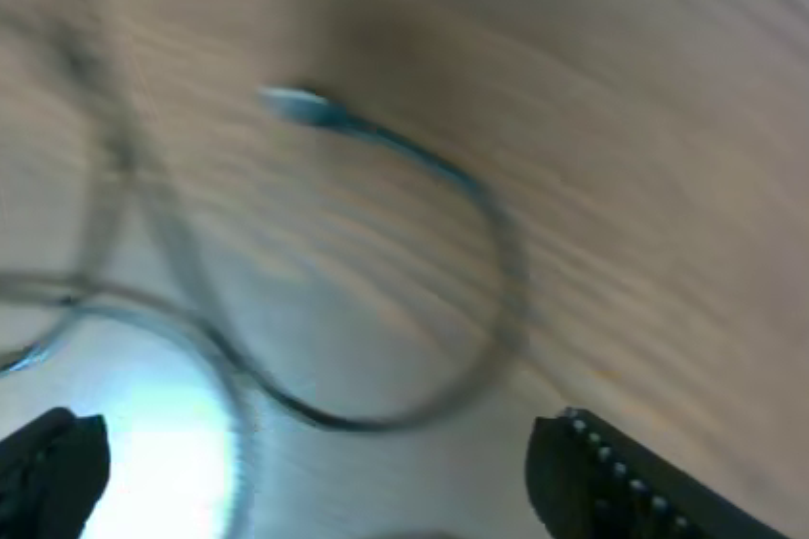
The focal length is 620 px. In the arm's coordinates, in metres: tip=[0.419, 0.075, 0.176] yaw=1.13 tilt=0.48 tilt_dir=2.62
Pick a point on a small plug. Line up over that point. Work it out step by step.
Small plug: at (301, 104)
Going straight down, the gripper lands at: (300, 311)
Error right in the image ≈ 0.000 m
Error up in the image ≈ 0.093 m
Image right, in the arm's axes = (cos(yaw), sin(yaw)) = (cos(1.13), sin(1.13)) = (0.427, 0.904)
Image up, in the arm's axes = (-sin(yaw), cos(yaw)) = (-0.904, 0.427)
Move = error right × image right + error up × image up = 0.000 × (0.427, 0.904) + 0.093 × (-0.904, 0.427) = (-0.084, 0.040) m
Goal = tip + move = (0.419, 0.075) + (-0.084, 0.040) = (0.335, 0.115) m
Length of the move = √((-0.084)² + 0.040²) = 0.093 m
Lined up before the move (within 0.02 m)? 0.093 ≥ 0.02, so no
